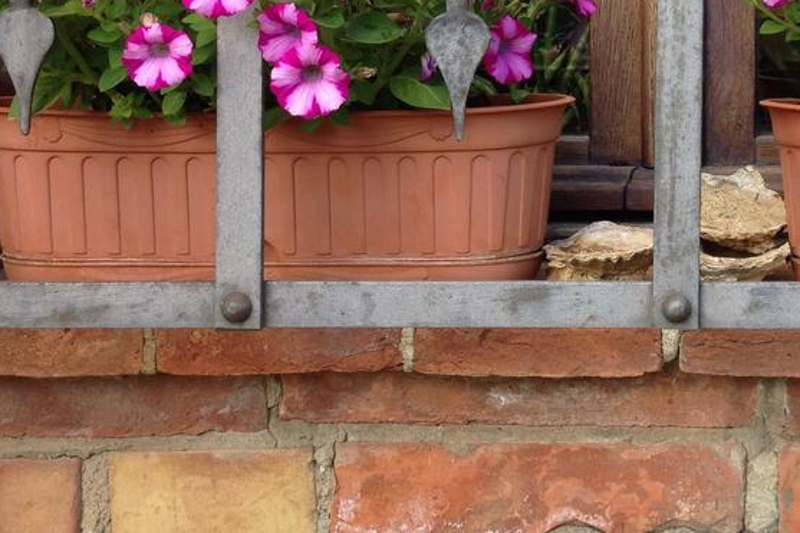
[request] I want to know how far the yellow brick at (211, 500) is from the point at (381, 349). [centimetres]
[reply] about 15.4 cm
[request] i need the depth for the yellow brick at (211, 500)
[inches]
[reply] about 56.0 in
